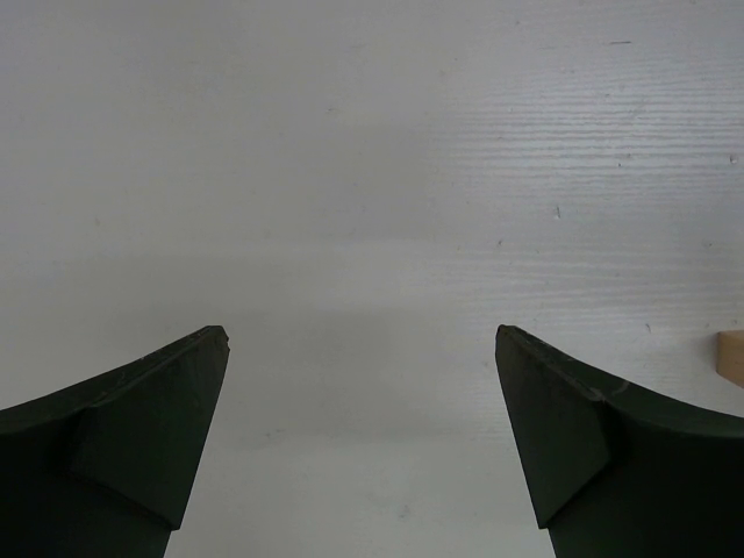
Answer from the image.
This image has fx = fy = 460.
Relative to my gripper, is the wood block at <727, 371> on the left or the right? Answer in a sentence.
With respect to the fingers, the wood block at <727, 371> is located on the right.
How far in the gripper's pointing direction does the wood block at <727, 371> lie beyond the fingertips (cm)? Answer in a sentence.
The fingertips would come level with the wood block at <727, 371> after a forward move of 3.1 cm.
